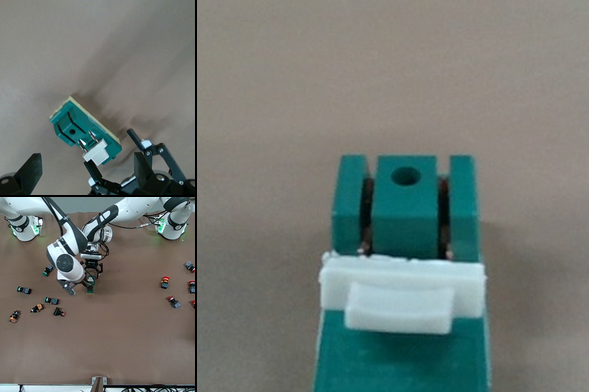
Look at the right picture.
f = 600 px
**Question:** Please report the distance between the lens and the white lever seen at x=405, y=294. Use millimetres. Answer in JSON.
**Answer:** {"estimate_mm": 136}

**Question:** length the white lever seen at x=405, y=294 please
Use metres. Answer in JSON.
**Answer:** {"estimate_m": 0.037}

